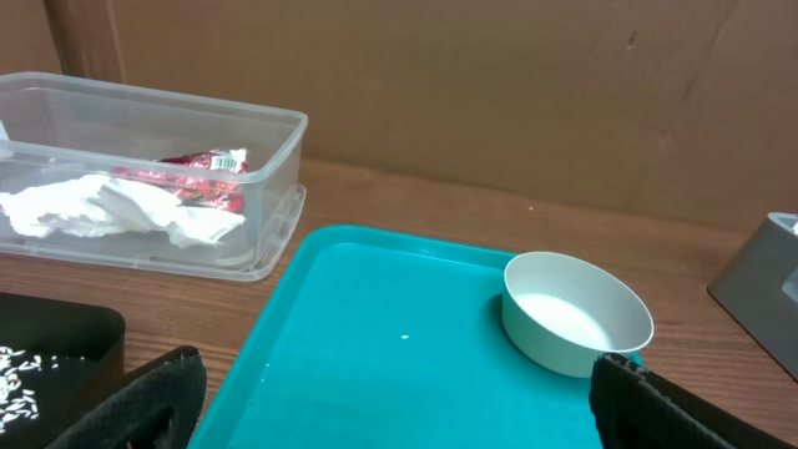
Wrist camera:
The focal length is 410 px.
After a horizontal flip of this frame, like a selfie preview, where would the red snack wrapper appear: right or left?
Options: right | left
right
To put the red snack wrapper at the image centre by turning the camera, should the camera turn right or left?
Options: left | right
left
